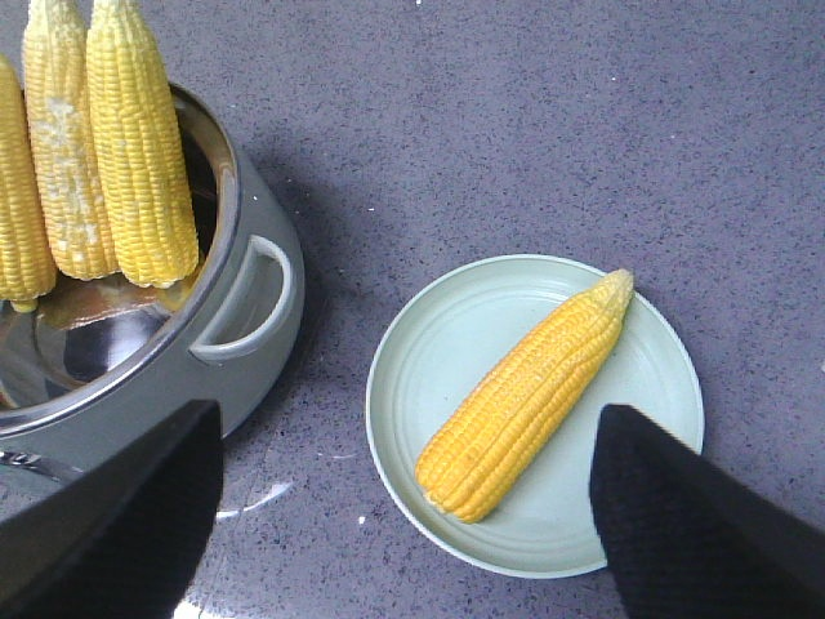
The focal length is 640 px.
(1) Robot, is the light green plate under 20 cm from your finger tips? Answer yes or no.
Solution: No.
